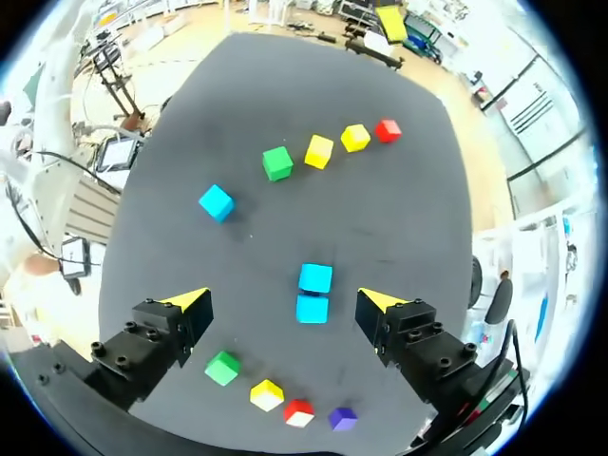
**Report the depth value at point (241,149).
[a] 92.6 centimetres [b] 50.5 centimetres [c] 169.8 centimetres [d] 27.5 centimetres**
d

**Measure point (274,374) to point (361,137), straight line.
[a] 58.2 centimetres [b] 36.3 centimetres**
b

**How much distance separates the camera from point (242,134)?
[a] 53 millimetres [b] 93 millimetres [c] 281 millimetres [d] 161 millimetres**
c

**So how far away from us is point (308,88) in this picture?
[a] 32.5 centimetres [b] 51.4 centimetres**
a

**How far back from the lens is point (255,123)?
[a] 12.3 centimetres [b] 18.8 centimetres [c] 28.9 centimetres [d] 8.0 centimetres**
c

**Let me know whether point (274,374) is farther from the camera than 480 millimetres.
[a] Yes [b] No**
b

